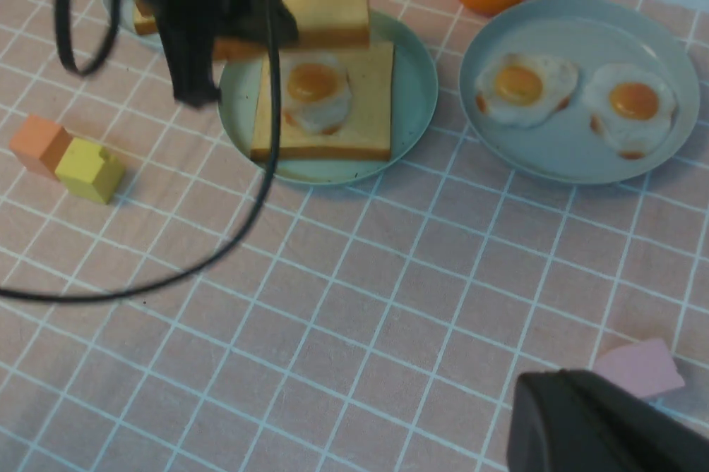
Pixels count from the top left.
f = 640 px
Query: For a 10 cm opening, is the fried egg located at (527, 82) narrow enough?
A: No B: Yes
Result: B
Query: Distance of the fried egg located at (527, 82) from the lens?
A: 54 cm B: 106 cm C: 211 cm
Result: A
